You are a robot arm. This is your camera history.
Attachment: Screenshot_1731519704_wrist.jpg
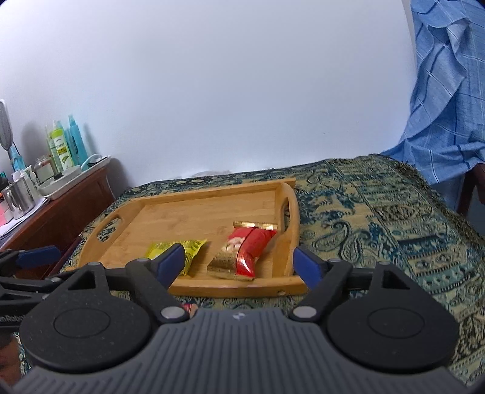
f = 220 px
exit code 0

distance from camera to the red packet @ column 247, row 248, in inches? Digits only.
9.9
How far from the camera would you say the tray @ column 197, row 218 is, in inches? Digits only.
15.8
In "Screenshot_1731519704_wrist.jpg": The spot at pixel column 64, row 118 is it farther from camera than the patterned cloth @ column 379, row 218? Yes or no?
Yes.
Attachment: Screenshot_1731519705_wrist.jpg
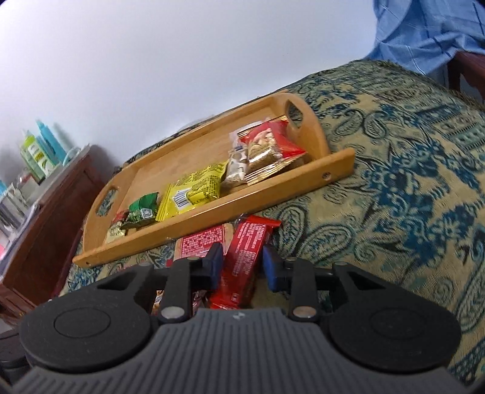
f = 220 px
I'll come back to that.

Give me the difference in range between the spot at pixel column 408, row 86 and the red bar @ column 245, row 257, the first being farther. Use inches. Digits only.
5.4
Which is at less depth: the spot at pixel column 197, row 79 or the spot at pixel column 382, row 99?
spot at pixel column 382, row 99
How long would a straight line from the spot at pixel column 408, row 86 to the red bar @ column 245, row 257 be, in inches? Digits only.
15.4
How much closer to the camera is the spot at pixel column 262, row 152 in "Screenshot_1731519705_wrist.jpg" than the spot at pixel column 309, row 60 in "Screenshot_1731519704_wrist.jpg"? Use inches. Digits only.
11.3
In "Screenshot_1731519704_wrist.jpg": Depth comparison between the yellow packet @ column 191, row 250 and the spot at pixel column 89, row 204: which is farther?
spot at pixel column 89, row 204
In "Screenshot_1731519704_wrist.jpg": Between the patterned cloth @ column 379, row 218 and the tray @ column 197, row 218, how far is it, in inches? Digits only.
12.2
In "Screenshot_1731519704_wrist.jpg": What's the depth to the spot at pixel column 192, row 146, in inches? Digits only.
26.1
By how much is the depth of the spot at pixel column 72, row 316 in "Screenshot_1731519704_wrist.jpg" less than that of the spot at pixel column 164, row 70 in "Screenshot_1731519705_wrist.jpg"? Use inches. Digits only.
19.0
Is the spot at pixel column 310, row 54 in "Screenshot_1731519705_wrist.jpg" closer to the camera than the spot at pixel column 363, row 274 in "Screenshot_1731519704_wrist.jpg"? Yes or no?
No.
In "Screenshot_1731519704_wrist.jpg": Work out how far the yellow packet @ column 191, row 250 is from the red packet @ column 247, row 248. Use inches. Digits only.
3.5
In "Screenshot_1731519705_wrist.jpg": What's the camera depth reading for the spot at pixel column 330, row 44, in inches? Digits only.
19.5
